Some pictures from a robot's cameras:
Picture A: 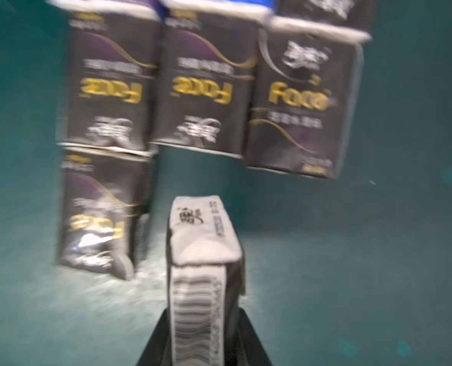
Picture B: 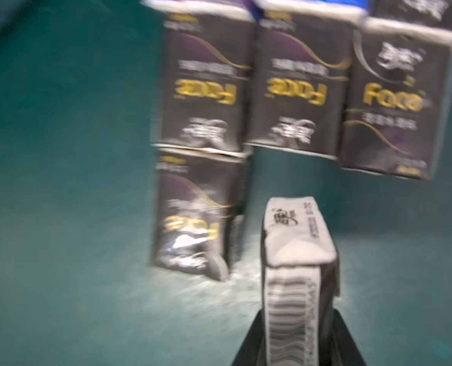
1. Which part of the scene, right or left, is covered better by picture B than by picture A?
Left
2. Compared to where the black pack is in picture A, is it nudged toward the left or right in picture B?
Right
